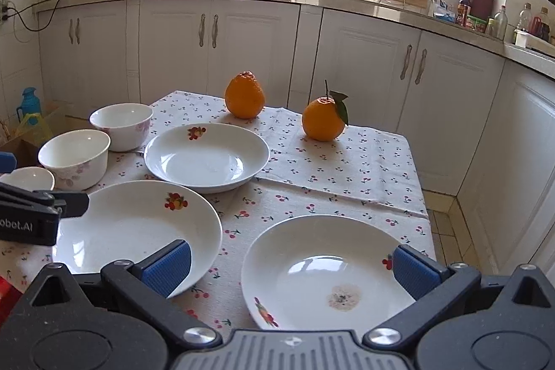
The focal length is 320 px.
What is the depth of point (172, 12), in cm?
116.7
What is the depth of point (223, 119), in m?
0.62
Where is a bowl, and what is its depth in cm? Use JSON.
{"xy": [75, 156], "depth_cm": 38.9}
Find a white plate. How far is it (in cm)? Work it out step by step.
Location: (208, 158)
Edges: (144, 158), (269, 158)
Apparent span = 269 - 144 = 125 px
True span ≈ 17.8 cm
Depth = focal length * true span / apparent span = 320 * 17.8 / 125 = 45.6 cm
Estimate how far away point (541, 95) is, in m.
0.73
